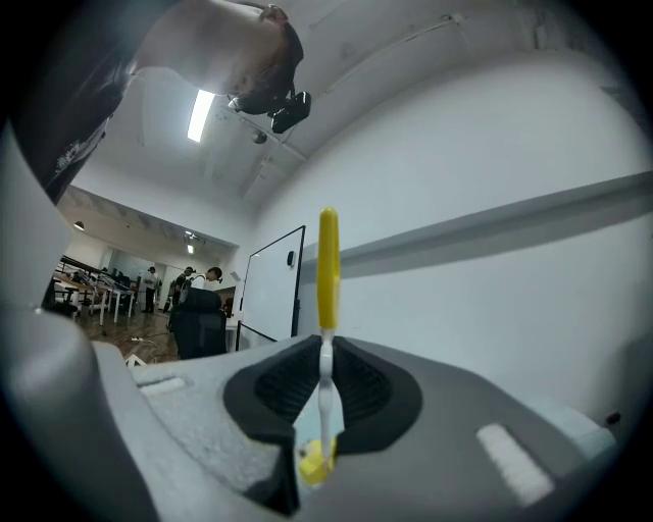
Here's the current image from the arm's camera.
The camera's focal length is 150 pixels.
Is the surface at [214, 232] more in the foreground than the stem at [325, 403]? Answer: no
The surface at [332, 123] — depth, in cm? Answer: 157.4 cm
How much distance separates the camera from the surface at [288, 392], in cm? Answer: 7.2 cm
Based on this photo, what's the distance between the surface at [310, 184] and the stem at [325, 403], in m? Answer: 1.975 m
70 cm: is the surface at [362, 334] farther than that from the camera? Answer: yes
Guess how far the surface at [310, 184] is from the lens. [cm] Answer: 175.0 cm
